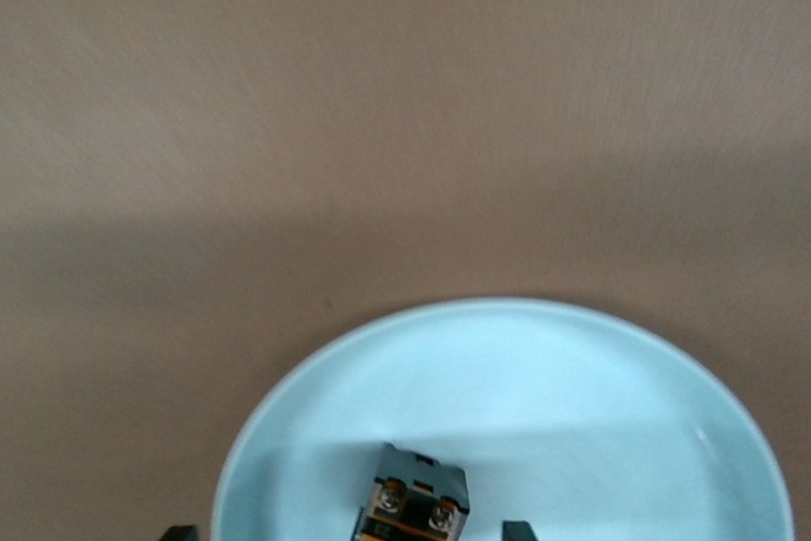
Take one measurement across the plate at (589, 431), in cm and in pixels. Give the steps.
Real span ≈ 17.4 cm
Edge pixels: (220, 485), (784, 485)
Span in the image = 784 - 220 = 564 px
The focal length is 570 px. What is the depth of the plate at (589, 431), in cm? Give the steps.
Distance from the camera = focal length × real span / span in the image = 570 × 17.4 / 564 = 17.6 cm
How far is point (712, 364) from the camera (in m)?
0.18
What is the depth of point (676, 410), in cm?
17.6
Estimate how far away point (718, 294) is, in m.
0.17
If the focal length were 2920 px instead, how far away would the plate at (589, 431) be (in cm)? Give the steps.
Distance from the camera = focal length × real span / span in the image = 2920 × 17.4 / 564 = 90.1 cm
